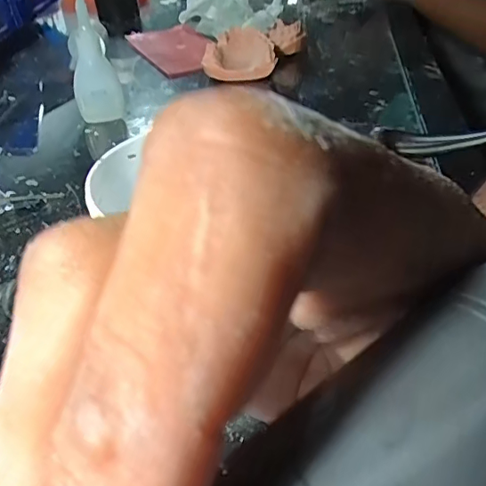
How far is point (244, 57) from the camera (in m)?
0.455
